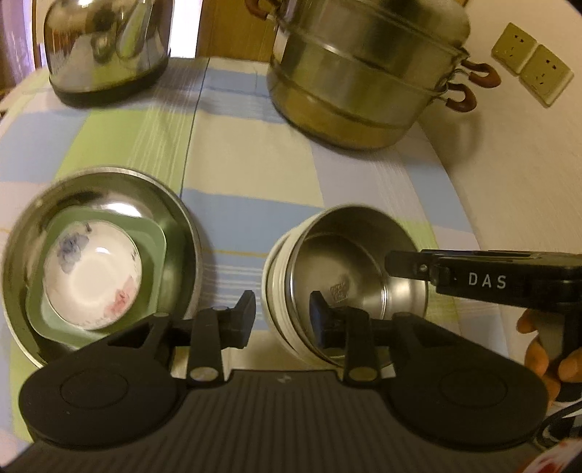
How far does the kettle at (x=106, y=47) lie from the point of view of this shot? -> 24.1 centimeters
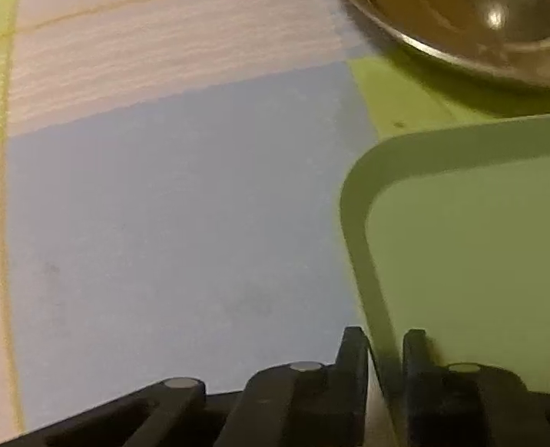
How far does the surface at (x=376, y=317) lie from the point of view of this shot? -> 16.7 centimeters
